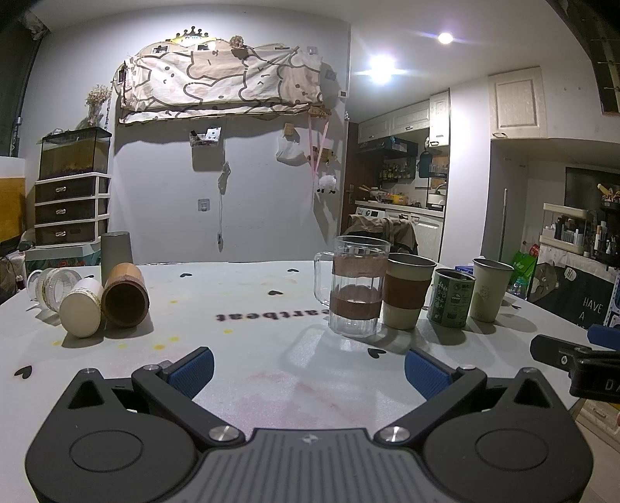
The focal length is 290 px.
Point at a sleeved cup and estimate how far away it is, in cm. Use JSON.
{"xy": [407, 296], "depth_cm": 39.8}
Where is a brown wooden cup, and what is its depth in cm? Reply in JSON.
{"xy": [125, 296], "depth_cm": 38.3}
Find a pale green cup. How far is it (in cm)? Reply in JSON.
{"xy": [489, 290], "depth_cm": 43.2}
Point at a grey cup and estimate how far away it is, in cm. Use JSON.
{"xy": [116, 252], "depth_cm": 44.2}
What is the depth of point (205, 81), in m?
1.00
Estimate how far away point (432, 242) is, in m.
2.20
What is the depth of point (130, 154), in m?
1.03
